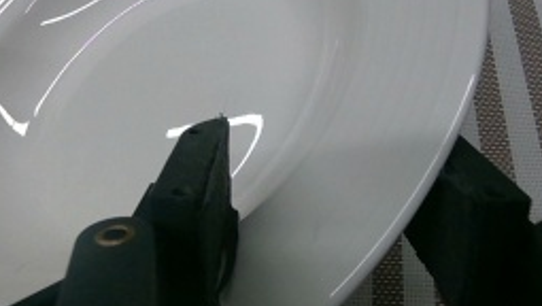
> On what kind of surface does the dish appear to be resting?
A striped, woven mat or cloth.
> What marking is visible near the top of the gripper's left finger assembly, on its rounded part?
There is a small brownish ring around a dark hole.
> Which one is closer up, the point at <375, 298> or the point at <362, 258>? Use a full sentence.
Between the point at <375, 298> and the point at <362, 258>, the one closer to the camera is the point at <362, 258>.
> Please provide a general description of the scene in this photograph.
A shiny white plate fills much of the view, with bright reflections on its surface. Two dark gripper fingers are positioned on either side of its rim, one over the plate and the other beyond its outer edge. A striped woven surface is visible on the right.
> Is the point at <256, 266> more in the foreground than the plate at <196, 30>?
yes
